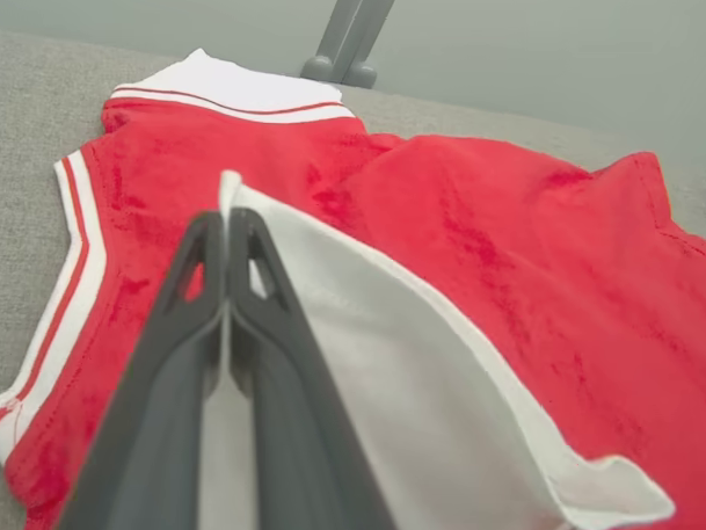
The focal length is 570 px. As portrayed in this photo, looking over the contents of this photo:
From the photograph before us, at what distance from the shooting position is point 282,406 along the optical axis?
0.232 ft

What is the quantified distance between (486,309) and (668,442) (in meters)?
0.094

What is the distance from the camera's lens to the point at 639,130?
1033 millimetres

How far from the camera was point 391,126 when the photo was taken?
41.9 cm

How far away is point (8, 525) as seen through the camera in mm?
162

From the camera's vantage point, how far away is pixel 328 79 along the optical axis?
0.781 m

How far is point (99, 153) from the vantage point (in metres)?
0.260

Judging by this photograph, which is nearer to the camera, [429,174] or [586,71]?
[429,174]

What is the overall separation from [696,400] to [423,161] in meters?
0.175

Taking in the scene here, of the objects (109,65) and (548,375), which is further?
(109,65)

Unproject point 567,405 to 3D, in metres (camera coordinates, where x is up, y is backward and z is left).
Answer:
(-0.060, -0.284, -0.090)

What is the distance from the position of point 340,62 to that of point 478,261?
532 mm

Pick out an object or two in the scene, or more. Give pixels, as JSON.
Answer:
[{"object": "sleeve", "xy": [394, 353]}]

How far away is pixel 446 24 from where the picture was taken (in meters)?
0.776

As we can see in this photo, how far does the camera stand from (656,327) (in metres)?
0.347

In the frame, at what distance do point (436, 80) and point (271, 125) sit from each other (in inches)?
22.22

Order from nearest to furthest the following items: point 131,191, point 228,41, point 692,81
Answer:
point 131,191 < point 228,41 < point 692,81

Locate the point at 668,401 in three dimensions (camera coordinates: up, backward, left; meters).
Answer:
(-0.062, -0.315, -0.144)
